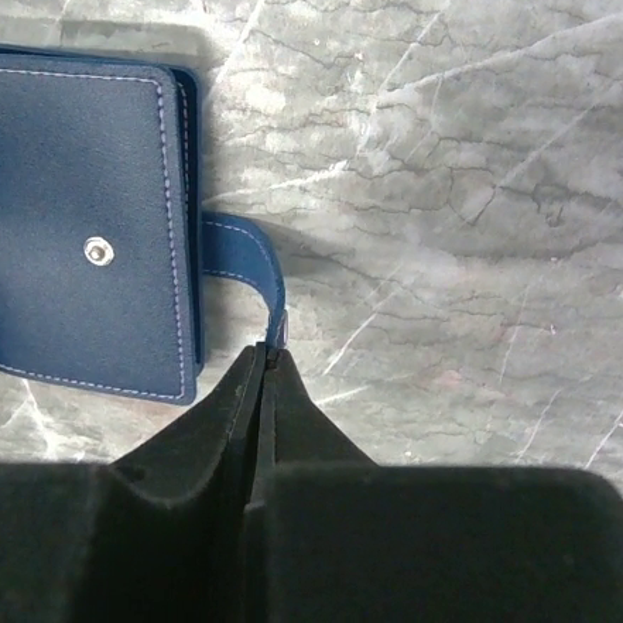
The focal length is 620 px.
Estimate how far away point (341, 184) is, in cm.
16.5
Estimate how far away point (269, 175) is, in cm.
16.7
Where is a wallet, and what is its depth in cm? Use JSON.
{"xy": [89, 240], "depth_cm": 17.3}
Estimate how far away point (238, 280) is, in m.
0.19
